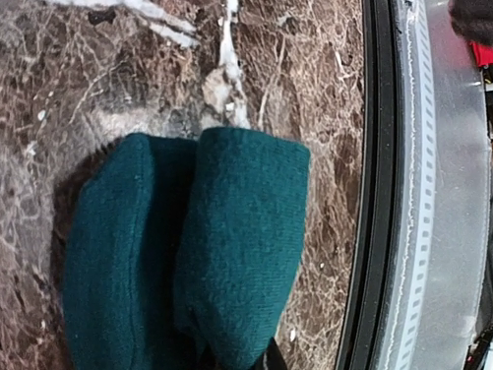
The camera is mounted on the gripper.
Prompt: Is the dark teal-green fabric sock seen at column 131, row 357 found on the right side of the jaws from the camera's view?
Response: No

